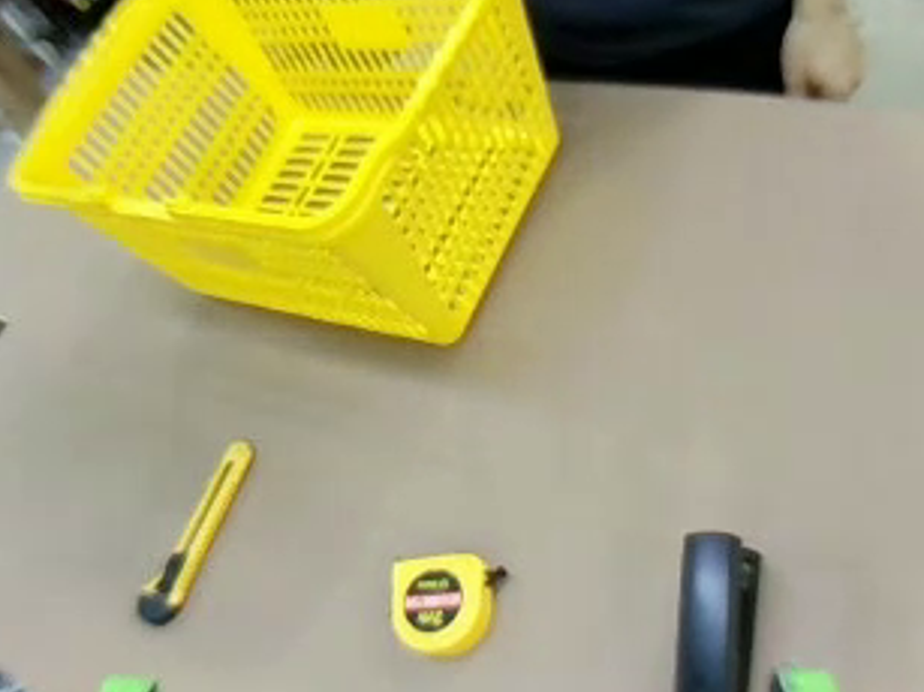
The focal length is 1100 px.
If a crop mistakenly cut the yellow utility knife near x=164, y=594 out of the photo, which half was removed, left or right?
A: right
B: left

B

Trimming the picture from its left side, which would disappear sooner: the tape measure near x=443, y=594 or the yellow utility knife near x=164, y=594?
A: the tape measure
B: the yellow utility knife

B

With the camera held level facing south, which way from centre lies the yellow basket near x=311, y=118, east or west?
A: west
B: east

B

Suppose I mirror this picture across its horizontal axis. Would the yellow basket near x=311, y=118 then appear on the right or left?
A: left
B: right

A

